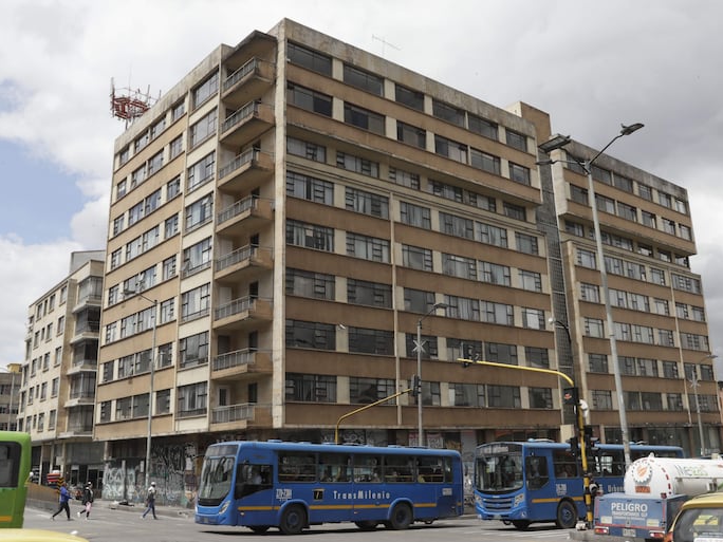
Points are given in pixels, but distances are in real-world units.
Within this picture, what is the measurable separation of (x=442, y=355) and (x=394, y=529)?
19.6 meters

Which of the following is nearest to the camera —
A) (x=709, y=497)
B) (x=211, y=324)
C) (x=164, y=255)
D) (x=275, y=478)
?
(x=709, y=497)

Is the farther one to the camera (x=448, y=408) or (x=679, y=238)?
(x=679, y=238)

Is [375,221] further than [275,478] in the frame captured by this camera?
Yes

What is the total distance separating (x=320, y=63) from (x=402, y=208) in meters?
10.4

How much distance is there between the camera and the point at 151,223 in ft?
171

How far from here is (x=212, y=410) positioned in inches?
1598

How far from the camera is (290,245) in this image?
3990cm

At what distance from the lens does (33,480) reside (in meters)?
69.7

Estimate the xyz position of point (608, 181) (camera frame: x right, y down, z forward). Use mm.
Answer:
(22060, -8033, 64385)

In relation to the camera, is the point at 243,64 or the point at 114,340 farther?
the point at 114,340

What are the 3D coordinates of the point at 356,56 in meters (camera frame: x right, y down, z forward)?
(-0.31, -13.76, 46.03)

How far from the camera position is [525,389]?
50.0m

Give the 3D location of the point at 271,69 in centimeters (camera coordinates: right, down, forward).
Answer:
(-540, -1206, 4283)

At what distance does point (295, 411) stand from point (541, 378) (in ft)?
69.8

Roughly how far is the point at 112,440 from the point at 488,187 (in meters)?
32.7

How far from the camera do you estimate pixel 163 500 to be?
46.0 metres

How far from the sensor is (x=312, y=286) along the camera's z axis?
132 feet

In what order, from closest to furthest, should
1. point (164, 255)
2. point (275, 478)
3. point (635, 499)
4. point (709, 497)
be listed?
point (709, 497)
point (635, 499)
point (275, 478)
point (164, 255)

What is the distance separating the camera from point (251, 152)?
138 ft

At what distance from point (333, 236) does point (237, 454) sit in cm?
2044

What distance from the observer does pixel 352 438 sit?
132ft

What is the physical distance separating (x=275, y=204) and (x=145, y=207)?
1704cm
